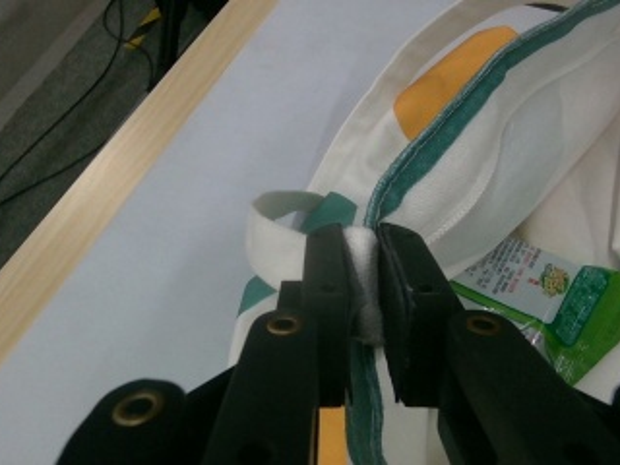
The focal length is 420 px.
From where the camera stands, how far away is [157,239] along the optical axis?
0.306m

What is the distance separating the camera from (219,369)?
0.261 metres

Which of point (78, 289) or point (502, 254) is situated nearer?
point (502, 254)

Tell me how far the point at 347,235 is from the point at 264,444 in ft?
0.233

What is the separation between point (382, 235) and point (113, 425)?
0.073 meters

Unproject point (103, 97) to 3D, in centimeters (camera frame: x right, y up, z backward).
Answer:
(-64.1, 41.9, -131.6)

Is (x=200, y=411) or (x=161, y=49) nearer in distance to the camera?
(x=200, y=411)

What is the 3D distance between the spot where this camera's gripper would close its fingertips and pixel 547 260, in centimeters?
17.0

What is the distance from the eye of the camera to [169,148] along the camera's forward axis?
0.342 metres

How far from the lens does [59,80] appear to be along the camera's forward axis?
136.7 cm

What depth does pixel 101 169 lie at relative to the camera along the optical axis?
363 millimetres

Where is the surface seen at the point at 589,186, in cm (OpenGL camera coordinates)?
(18.0, 2.9, -26.4)

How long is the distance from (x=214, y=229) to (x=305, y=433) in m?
0.265

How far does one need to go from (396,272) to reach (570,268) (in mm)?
188

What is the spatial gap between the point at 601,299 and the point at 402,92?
16.9cm

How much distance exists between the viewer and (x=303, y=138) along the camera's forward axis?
32.9 centimetres

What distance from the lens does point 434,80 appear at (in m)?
0.268

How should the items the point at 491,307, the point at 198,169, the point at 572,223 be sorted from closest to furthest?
1. the point at 491,307
2. the point at 572,223
3. the point at 198,169

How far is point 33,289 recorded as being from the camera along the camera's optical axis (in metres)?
0.317

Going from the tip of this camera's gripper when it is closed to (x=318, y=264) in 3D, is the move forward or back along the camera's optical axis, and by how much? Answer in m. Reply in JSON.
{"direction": "back", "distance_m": 0.023}

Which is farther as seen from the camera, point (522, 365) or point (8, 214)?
point (8, 214)

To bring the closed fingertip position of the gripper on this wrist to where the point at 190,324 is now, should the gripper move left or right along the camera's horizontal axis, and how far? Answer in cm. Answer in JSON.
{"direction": "left", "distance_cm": 9.0}

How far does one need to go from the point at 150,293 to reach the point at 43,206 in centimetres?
109.1

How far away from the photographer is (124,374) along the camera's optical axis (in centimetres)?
26.7

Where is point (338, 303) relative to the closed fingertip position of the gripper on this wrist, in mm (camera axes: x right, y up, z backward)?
(-7, -6, 35)

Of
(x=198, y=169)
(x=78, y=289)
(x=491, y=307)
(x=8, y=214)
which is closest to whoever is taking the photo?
(x=491, y=307)

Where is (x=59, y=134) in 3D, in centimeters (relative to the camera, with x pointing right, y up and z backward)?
(-75.4, 29.4, -127.5)
